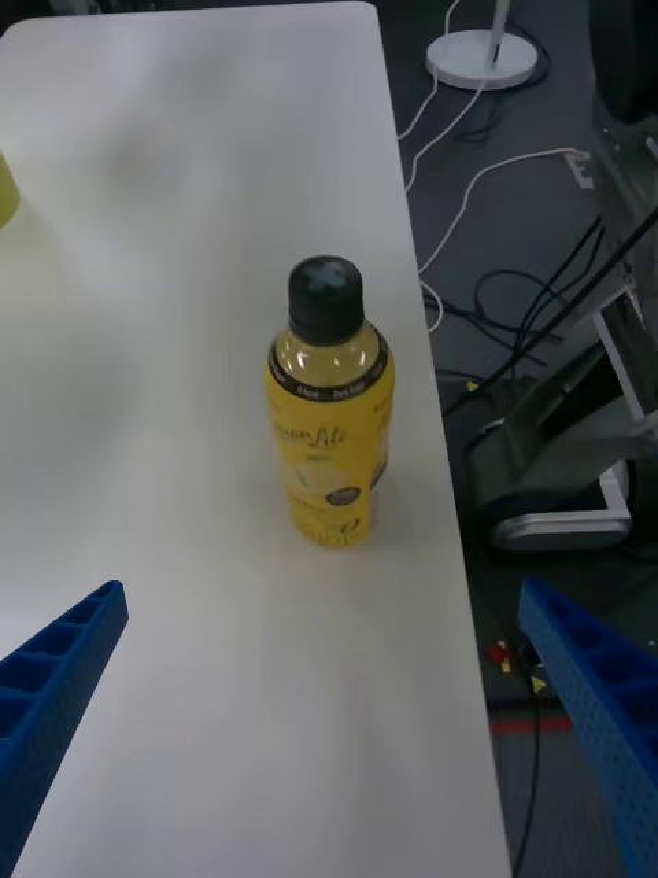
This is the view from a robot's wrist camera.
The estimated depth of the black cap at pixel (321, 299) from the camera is 20.5 centimeters.
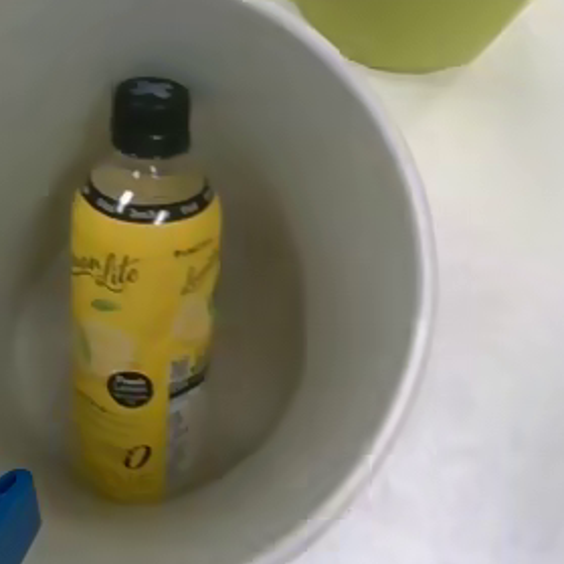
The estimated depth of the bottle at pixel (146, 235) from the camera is 31.5 centimeters.
